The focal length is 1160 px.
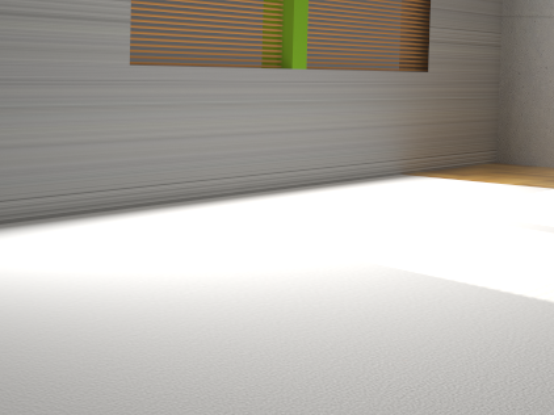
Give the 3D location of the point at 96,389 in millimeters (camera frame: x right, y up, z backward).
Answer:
(-380, -384, -2539)

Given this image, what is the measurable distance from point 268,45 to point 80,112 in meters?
1.48

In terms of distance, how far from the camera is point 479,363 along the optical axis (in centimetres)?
279

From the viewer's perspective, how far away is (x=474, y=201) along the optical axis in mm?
6079

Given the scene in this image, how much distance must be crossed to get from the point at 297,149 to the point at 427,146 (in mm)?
1482

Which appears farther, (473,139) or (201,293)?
(473,139)

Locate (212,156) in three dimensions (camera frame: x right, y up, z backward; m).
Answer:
(-0.33, 0.26, -5.93)

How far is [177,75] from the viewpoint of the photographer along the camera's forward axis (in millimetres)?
5659

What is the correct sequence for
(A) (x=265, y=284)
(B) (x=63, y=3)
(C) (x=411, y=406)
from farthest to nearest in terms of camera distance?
(B) (x=63, y=3) > (A) (x=265, y=284) > (C) (x=411, y=406)

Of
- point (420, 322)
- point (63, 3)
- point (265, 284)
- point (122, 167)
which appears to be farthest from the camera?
point (122, 167)

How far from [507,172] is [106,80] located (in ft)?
11.3

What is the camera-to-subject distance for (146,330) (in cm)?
308

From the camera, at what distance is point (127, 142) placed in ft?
17.8

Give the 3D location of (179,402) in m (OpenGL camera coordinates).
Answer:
(-0.20, -0.40, -2.45)

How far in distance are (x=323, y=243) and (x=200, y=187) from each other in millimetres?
1448

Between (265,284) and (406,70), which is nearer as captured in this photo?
(265,284)

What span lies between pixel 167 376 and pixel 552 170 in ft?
19.3

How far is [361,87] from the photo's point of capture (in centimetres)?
698

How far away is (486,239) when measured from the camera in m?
4.76

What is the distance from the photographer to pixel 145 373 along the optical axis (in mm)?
2668

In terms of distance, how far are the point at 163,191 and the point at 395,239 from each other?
1419 millimetres

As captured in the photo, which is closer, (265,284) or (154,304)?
(154,304)

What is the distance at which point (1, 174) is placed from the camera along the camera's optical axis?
487 centimetres
